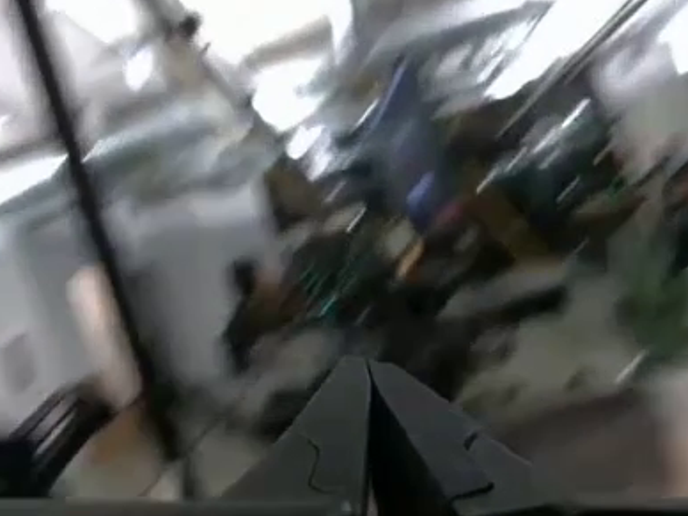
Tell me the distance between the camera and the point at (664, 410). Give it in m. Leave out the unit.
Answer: 0.57
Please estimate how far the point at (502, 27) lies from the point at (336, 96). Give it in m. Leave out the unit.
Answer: 1.27
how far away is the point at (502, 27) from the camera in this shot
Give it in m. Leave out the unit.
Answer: 4.18
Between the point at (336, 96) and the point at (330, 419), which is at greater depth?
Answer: point at (336, 96)
